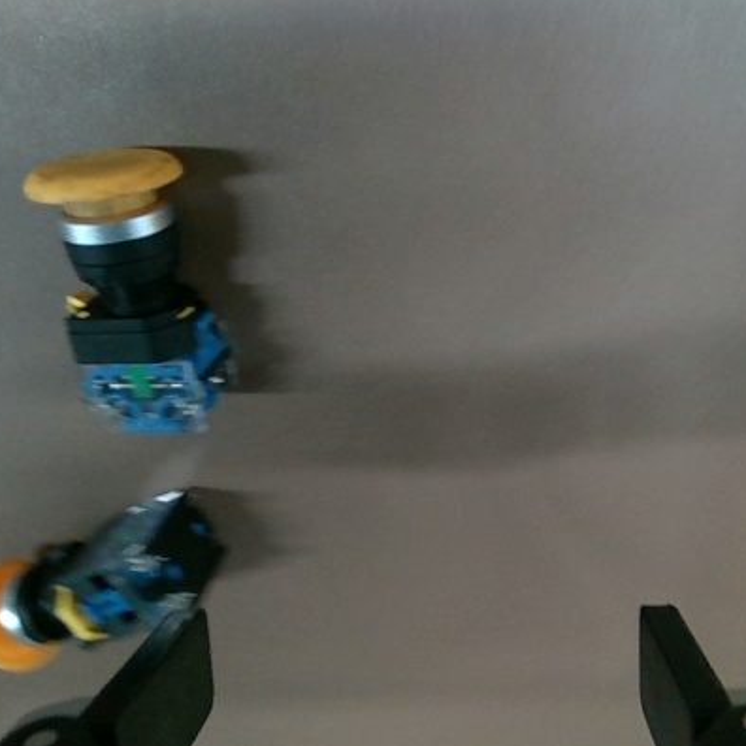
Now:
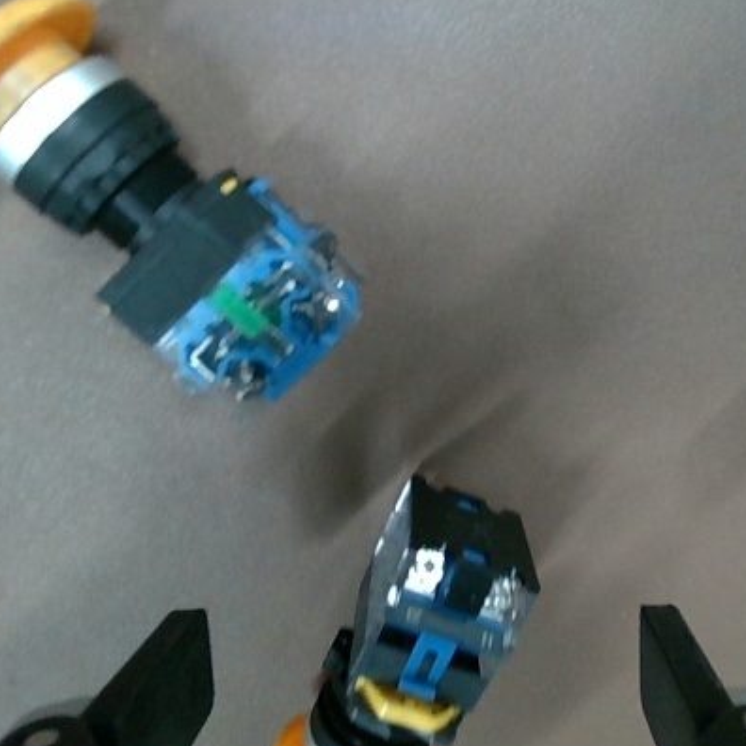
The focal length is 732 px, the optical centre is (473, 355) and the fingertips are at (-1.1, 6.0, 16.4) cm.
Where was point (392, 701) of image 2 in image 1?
[69, 610]
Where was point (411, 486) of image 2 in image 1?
[179, 497]
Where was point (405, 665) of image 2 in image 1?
[92, 597]
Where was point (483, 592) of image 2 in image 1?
[164, 594]
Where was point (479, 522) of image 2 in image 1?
[198, 546]
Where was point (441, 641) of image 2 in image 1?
[124, 601]
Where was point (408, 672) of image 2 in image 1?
[91, 601]
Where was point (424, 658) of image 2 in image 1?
[107, 601]
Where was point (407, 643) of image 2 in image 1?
[104, 588]
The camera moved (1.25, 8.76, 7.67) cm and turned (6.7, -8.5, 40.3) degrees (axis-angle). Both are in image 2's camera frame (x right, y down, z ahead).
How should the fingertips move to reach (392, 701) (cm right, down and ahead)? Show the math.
Same point in image 1: (69, 610)
Lens distortion: small
Corrected for the turn = (69, 610) rotated by (-6.7, 8.5, -40.3) degrees = (458, 862)
Parallax in y = 862 - 701 = 161 px
Pixels from centre = 862 - 355 = 507 px
Depth = (focal length × move down - pixels from centre × move ahead) / parallax = (732 × 8.76 - 507 × 7.67) / 161 = (6412.32 - 3888.69) / 161 = 2523.63 / 161 = 15.7 cm
Right of the camera = (x - centre x) × depth / focal length = (392 - 473) × 15.7 / 732 = -1.7 cm
Down from the camera = (y - centre y) × depth / focal length = (701 - 355) × 15.7 / 732 = 7.4 cm
Offset = (right, down, depth) - fingertips = (-1.7, 7.4, 15.7) - (-1.1, 6.0, 16.4) = (-0.6, 1.4, -0.7) cm
If I closed now, would that point be between the fingertips? maybe
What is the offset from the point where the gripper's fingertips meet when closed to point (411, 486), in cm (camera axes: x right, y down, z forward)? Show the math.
Same point in image 1: (179, 497)
Lens distortion: small
Corrected for the turn = (179, 497) rotated by (-6.7, 8.5, -40.3) degrees = (470, 699)
Parallax in y = 699 - 486 = 213 px
Pixels from centre = 699 - 355 = 344 px
Depth = (focal length × move down - pixels from centre × move ahead) / parallax = (732 × 8.76 - 344 × 7.67) / 213 = (6412.32 - 2638.48) / 213 = 3773.84 / 213 = 17.7 cm
Right of the camera = (x - centre x) × depth / focal length = (411 - 473) × 17.7 / 732 = -1.5 cm
Down from the camera = (y - centre y) × depth / focal length = (486 - 355) × 17.7 / 732 = 3.2 cm
Offset = (right, down, depth) - fingertips = (-1.5, 3.2, 17.7) - (-1.1, 6.0, 16.4) = (-0.4, -2.8, 1.3) cm
If I closed now, would that point be between the fingertips? no
